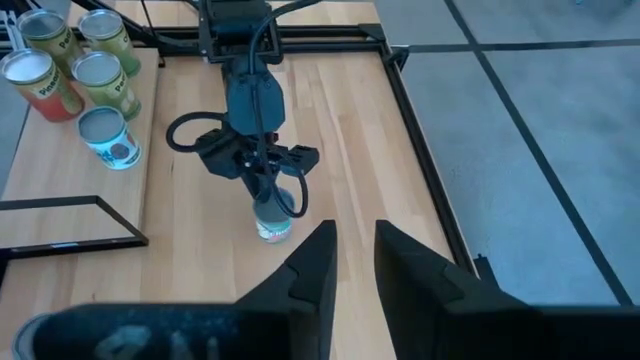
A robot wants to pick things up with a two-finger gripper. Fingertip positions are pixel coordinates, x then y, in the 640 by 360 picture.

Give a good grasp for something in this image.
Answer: [[82, 150], [135, 123]]

